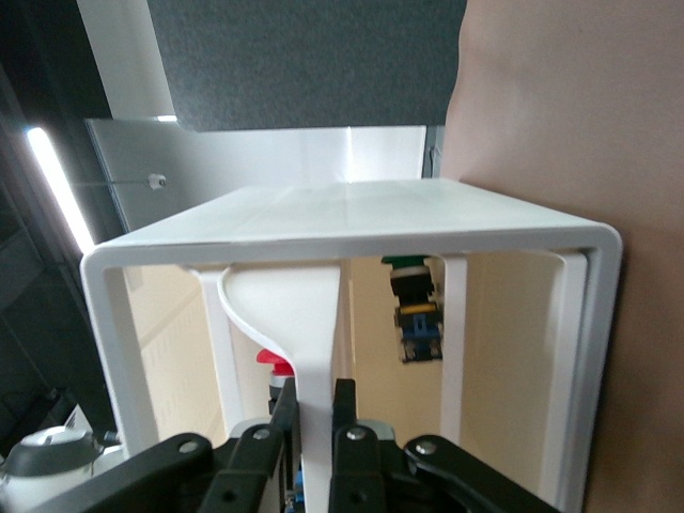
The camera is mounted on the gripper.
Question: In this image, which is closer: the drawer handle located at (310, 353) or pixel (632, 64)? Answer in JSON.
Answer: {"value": "drawer handle located at (310, 353)"}

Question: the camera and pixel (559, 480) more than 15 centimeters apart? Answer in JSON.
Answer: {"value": true}

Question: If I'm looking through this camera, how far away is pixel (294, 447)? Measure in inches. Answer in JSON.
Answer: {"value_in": 5}

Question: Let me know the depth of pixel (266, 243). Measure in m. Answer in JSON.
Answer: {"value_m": 0.21}

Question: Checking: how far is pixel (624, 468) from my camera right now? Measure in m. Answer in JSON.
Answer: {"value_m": 0.23}

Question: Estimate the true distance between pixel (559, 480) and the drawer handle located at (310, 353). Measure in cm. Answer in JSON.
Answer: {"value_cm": 23}

